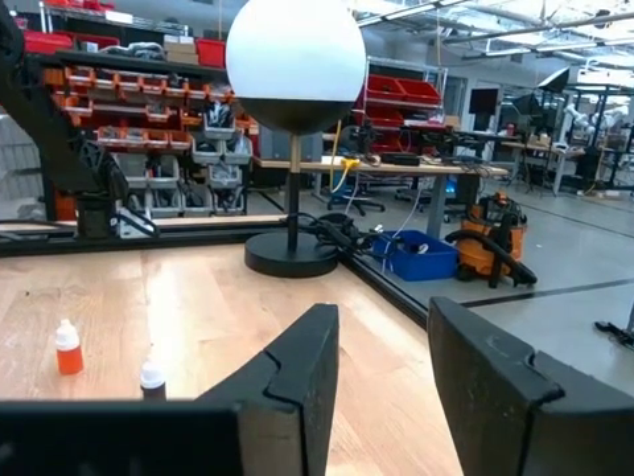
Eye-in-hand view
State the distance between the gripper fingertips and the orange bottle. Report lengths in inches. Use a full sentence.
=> The straight-line distance between the gripper tips and the orange bottle is 15.0 inches.
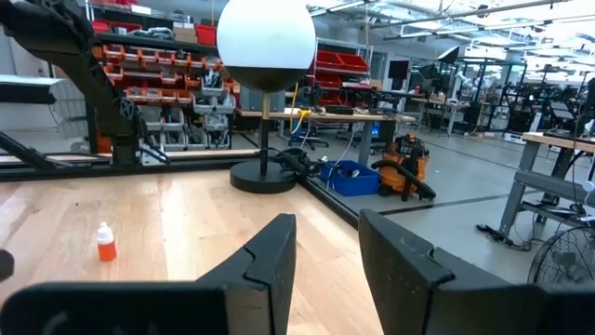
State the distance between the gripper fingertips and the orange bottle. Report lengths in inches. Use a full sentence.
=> The straight-line distance between the gripper tips and the orange bottle is 15.0 inches.
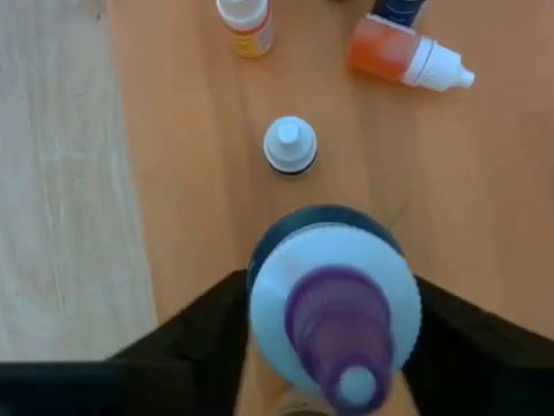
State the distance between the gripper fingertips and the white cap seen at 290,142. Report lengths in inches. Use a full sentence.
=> The straight-line distance between the gripper tips and the white cap seen at 290,142 is 1.6 inches.
